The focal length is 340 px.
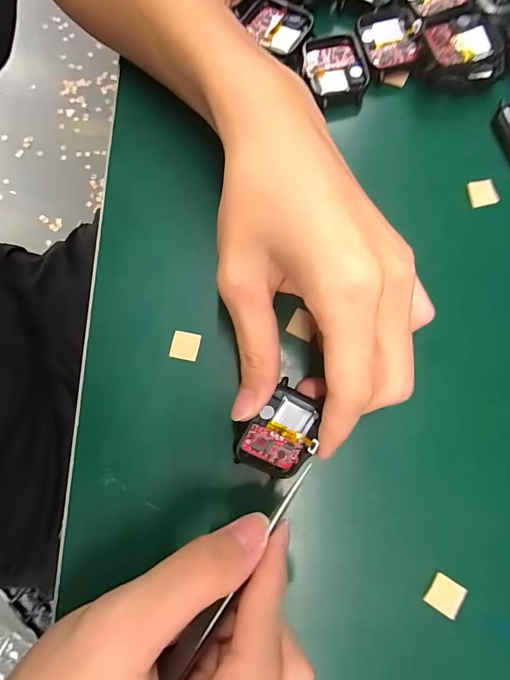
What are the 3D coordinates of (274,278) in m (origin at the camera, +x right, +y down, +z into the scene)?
(0.008, -0.027, 0.150)

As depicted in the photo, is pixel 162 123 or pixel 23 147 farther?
pixel 23 147

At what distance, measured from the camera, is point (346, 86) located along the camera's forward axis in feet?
0.70

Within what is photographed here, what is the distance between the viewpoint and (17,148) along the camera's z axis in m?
1.04

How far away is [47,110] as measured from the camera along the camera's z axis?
108.3 centimetres

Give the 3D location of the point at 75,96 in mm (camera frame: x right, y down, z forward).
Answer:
(-581, -788, 1086)

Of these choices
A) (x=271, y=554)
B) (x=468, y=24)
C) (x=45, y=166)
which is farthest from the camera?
(x=45, y=166)

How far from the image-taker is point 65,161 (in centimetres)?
103.9

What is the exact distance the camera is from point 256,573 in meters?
0.14

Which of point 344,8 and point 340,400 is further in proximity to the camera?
point 344,8

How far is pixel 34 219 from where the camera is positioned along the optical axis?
3.308 ft

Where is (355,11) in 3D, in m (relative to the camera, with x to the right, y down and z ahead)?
(0.066, -0.214, 0.224)

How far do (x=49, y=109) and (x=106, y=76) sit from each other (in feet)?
0.70

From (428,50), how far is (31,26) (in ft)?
5.05

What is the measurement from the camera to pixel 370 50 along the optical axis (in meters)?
0.22

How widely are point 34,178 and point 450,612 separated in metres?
1.31

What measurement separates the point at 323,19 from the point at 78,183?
1.01 m

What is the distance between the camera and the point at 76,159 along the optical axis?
1040 millimetres

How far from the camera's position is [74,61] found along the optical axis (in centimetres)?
110.5

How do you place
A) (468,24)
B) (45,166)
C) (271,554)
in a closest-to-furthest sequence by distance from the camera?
(271,554) → (468,24) → (45,166)

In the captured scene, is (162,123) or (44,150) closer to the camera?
(162,123)

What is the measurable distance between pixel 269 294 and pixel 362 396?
0.190ft

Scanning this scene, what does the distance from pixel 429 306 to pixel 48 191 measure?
1193mm
